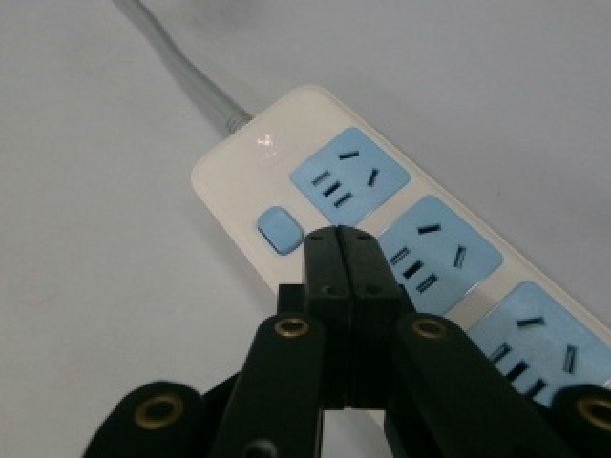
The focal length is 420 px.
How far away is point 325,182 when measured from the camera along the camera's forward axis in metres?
0.16

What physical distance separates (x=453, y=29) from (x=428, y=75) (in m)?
0.03

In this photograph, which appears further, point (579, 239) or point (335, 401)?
point (579, 239)

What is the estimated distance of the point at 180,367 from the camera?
166 millimetres

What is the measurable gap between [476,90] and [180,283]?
0.16 meters

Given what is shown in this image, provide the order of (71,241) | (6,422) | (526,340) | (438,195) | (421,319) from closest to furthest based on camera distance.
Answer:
1. (421,319)
2. (526,340)
3. (438,195)
4. (6,422)
5. (71,241)

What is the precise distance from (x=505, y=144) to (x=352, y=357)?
0.481ft

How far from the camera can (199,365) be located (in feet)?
0.54

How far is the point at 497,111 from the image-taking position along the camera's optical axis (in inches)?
7.50

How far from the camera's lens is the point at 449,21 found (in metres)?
0.21

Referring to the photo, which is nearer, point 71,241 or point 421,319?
point 421,319

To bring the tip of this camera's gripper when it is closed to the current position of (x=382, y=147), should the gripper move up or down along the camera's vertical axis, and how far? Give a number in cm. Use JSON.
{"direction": "up", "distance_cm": 3.7}

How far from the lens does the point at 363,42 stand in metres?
0.22

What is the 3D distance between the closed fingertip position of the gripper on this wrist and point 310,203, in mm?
45

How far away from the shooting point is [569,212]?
16.8 cm

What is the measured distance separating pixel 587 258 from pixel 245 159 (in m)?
0.14

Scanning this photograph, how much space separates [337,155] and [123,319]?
4.54 inches

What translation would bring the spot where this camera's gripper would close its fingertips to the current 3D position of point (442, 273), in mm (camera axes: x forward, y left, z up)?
(24, -39, -8)

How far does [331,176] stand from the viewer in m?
0.16

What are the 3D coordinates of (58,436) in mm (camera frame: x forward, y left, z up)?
(163, 100, -84)

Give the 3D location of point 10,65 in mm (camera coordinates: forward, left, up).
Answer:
(262, 192, 106)

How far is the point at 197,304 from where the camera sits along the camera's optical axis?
0.17 m

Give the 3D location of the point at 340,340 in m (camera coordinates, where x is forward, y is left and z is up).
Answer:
(0.076, -0.006, -0.020)

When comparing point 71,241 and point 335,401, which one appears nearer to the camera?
point 335,401

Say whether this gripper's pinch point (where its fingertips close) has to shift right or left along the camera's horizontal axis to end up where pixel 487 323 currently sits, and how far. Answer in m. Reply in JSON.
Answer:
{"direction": "right", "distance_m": 0.050}

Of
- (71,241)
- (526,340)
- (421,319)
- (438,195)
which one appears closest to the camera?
(421,319)

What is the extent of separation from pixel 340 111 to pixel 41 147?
17.4cm
